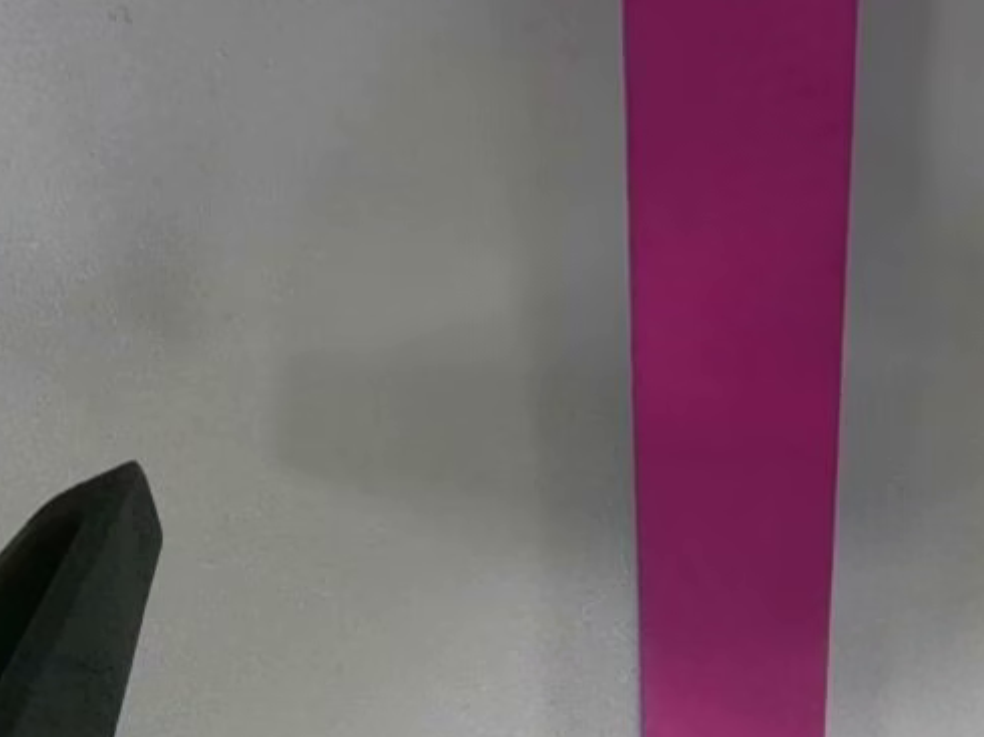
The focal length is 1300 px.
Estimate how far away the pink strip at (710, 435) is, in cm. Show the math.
Actual size ≈ 2.0 cm
Edge pixels: (633, 435), (838, 435)
Apparent size = 838 - 633 = 205 px
Distance = focal length · actual size / apparent size = 1300 · 2.0 / 205 = 12.7 cm
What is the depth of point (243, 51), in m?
0.12
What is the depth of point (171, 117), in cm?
12.4
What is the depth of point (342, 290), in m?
0.13
